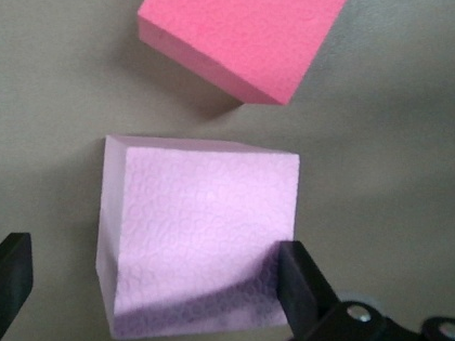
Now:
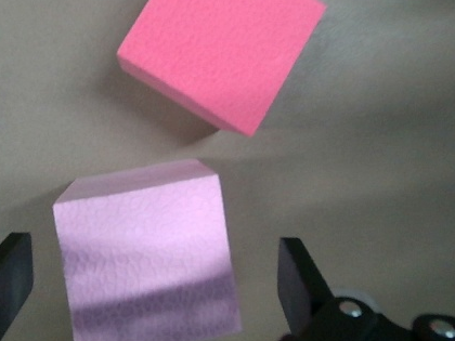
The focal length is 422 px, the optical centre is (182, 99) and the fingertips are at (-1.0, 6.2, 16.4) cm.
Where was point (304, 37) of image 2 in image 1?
out of view
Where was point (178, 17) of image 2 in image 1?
out of view
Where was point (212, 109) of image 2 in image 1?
[243, 75]
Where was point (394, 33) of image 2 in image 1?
out of view
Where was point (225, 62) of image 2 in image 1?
[257, 23]
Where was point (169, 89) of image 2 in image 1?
[194, 54]
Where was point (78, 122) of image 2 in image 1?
[93, 96]
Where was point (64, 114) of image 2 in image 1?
[78, 87]
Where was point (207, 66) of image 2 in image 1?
[237, 27]
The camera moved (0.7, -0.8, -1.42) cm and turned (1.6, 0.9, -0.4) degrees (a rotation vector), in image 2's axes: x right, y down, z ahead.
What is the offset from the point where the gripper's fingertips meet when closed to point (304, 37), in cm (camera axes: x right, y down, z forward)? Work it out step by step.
In image 1: out of view, so can't triangulate
Depth ≈ 16.3 cm
Right of the camera = (x - centre x) * depth / focal length = (304 - 182) * 16.3 / 422 = 4.7 cm
Down from the camera = (y - centre y) * depth / focal length = (37 - 99) * 16.3 / 422 = -2.4 cm
Offset = (right, down, depth) - fingertips = (4.7, -2.4, 16.3) - (-1.0, 6.2, 16.4) = (5.7, -8.6, -0.1) cm
If I closed now, would that point be between the fingertips? no
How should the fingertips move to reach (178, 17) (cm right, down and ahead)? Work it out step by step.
In image 1: out of view, so can't triangulate
Depth ≈ 15.7 cm
Right of the camera = (x - centre x) * depth / focal length = (178 - 182) * 15.7 / 422 = -0.1 cm
Down from the camera = (y - centre y) * depth / focal length = (17 - 99) * 15.7 / 422 = -3.1 cm
Offset = (right, down, depth) - fingertips = (-0.1, -3.1, 15.7) - (-1.0, 6.2, 16.4) = (0.9, -9.3, -0.7) cm
If I closed now, would that point be between the fingertips? no
